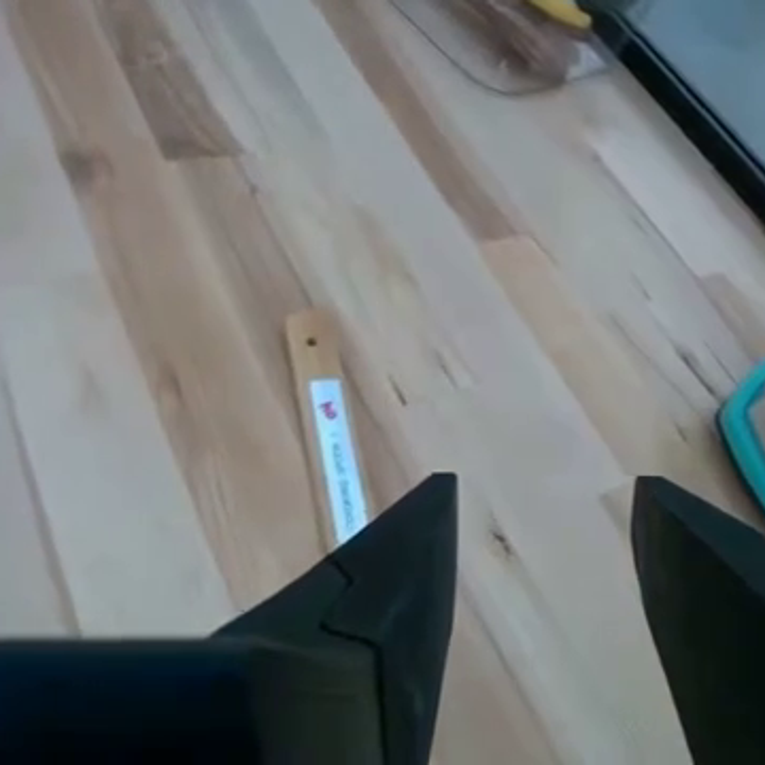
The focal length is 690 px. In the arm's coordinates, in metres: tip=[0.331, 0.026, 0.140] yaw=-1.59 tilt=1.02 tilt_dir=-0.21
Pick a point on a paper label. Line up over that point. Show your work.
Paper label: at (324, 389)
Going straight down, the gripper lands at: (372, 707)
Offset right in the picture ~ -0.034 m
Offset up in the picture ~ 0.118 m
Picture right, in the arm's axes = (cos(yaw), sin(yaw)) = (cos(-1.59), sin(-1.59)) = (-0.019, -1.000)
Picture up, in the arm's axes = (-sin(yaw), cos(yaw)) = (1.000, -0.019)
Move = offset right * picture right + offset up * picture up = -0.034 * (-0.019, -1.000) + 0.118 * (1.000, -0.019) = (0.119, 0.032) m
Target = tip + move = (0.331, 0.026) + (0.119, 0.032) = (0.450, 0.058) m
Distance to move = sqrt(0.119**2 + 0.032**2) = 0.123 m
Lined up already (within 0.02 m)? 0.123 >= 0.02, so no
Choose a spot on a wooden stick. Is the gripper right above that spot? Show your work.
Wooden stick: at (309, 328)
Going straight down, the gripper lands at: (372, 707)
Offset right in the picture ~ -0.045 m
Offset up in the picture ~ 0.149 m
Picture right, in the arm's axes = (cos(yaw), sin(yaw)) = (cos(-1.59), sin(-1.59)) = (-0.019, -1.000)
Picture up, in the arm's axes = (-sin(yaw), cos(yaw)) = (1.000, -0.019)
Move = offset right * picture right + offset up * picture up = -0.045 * (-0.019, -1.000) + 0.149 * (1.000, -0.019) = (0.150, 0.042) m
Target = tip + move = (0.331, 0.026) + (0.150, 0.042) = (0.481, 0.068) m
Distance to move = sqrt(0.150**2 + 0.042**2) = 0.156 m
Lined up (within 0.02 m)? 0.156 >= 0.02, so no
